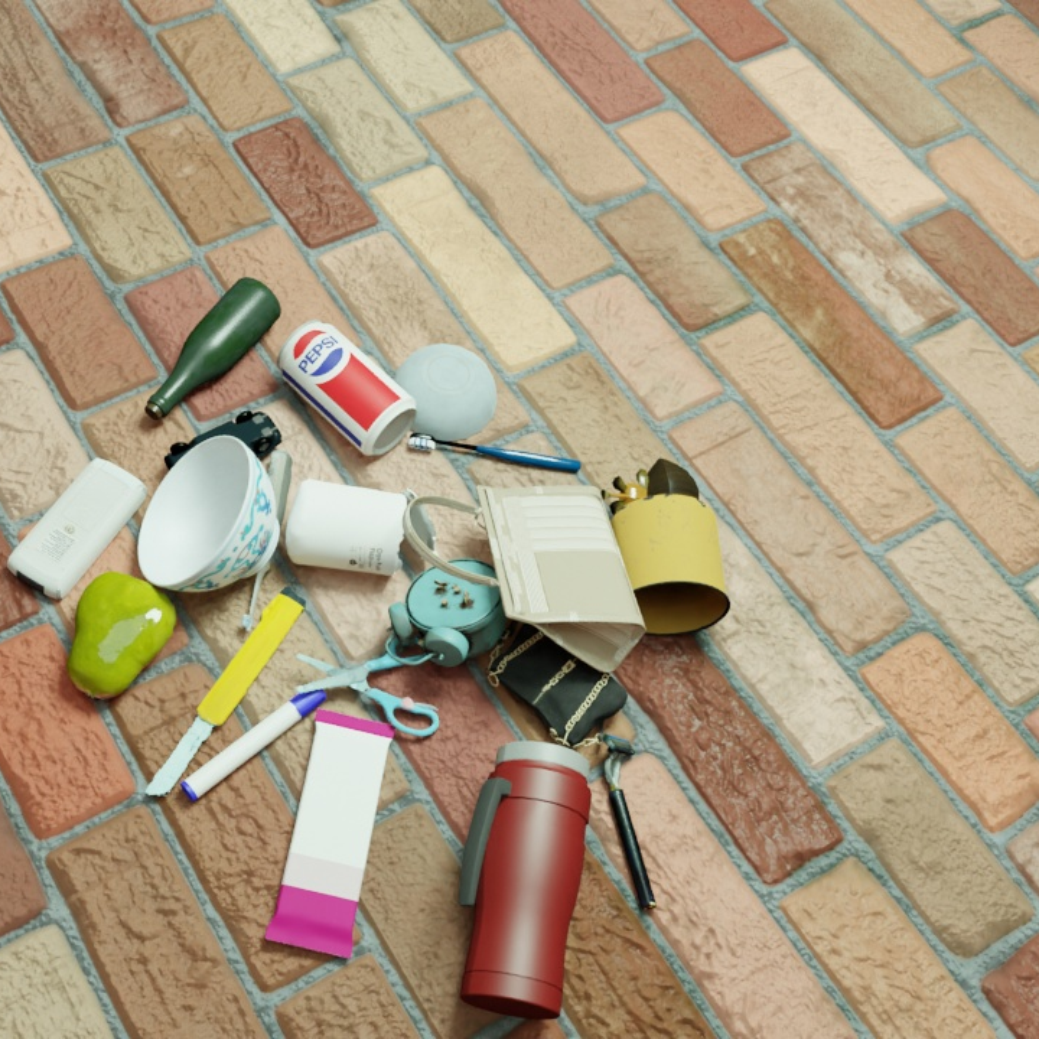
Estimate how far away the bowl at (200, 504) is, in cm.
116.1
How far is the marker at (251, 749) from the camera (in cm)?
110.7
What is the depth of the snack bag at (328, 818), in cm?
107.8
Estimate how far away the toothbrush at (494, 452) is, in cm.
127.2
